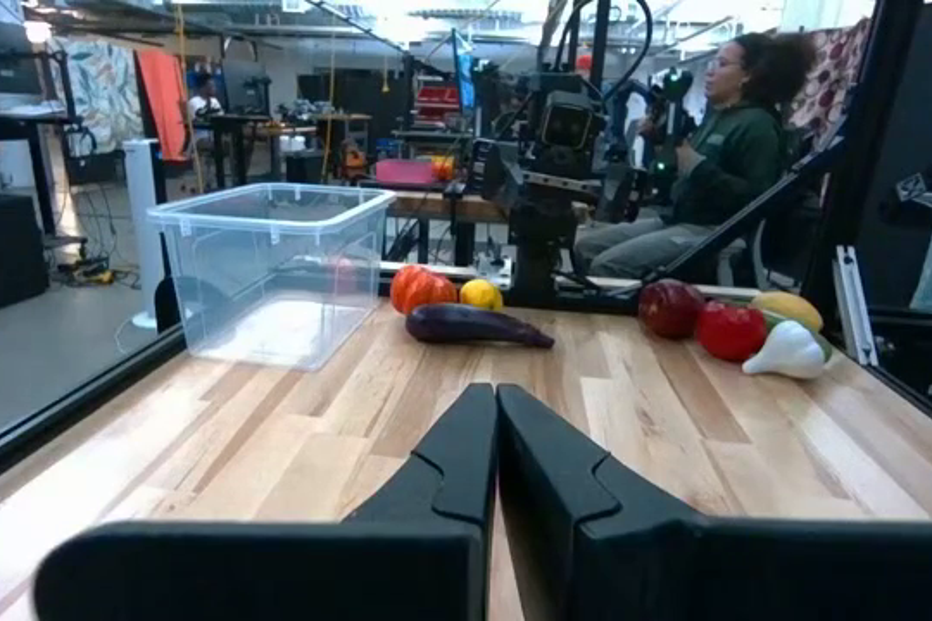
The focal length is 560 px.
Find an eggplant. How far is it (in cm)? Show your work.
Pixel: (439, 321)
Endpoints: (406, 321), (533, 327)
Size in the image = sqrt((533 - 406)^2 + (327 - 321)^2) = 127 px
True size: about 14.3 cm
Distance = focal length * true size / size in the image = 560 * 14.3 / 127 = 63.1 cm
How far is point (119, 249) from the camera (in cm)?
407.2
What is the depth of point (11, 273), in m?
3.058
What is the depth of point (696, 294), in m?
0.669
